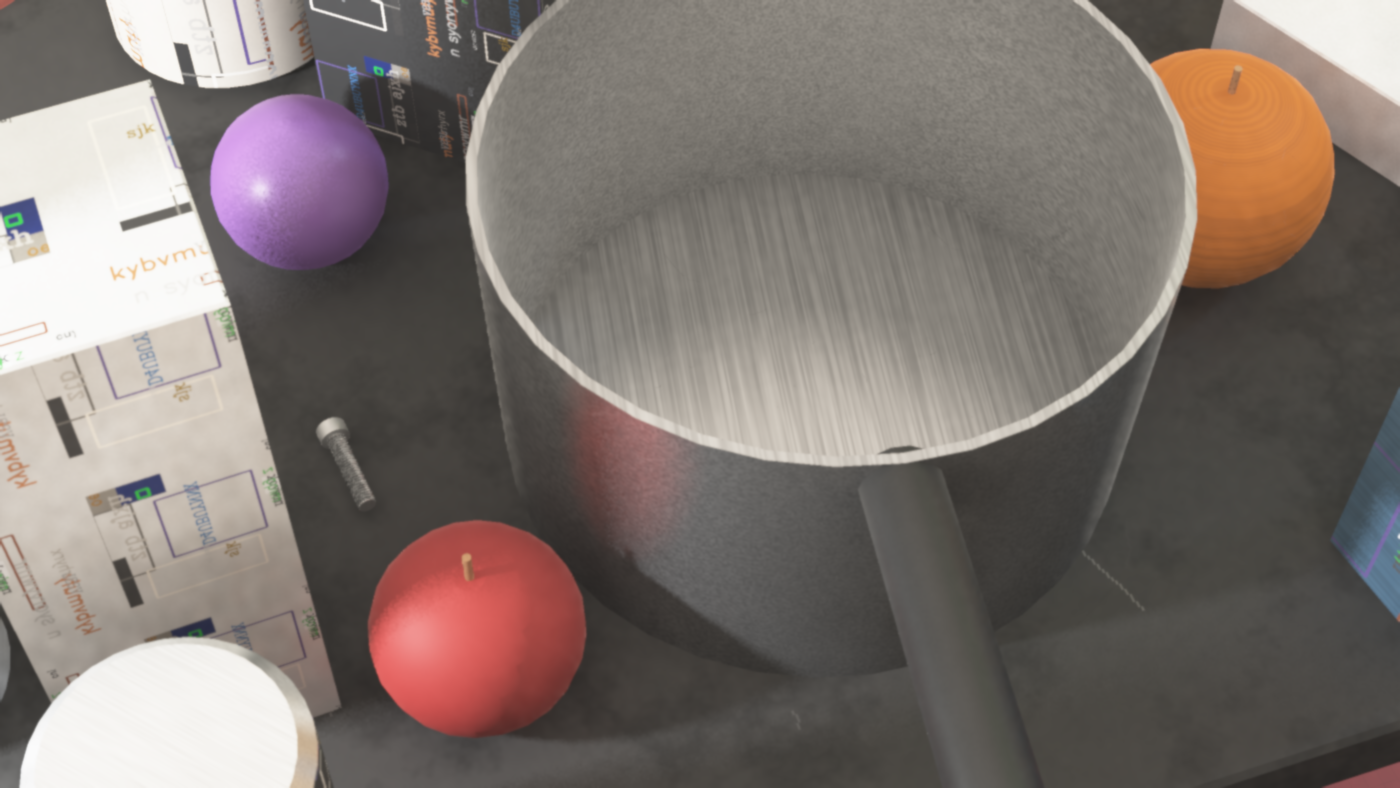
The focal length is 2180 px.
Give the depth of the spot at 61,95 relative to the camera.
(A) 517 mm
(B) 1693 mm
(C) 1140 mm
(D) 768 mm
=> D
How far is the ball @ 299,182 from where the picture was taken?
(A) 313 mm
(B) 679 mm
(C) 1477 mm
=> B
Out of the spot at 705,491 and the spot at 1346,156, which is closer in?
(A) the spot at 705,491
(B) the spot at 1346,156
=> A
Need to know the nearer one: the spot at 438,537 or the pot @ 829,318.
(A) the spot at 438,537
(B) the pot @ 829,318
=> A
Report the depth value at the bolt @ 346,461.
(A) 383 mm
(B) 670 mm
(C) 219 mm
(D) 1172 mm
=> B
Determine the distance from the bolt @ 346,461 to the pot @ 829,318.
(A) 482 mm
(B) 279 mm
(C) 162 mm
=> C
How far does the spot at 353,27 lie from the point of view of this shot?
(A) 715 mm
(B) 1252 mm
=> A
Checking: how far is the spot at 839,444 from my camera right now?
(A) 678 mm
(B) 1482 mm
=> A
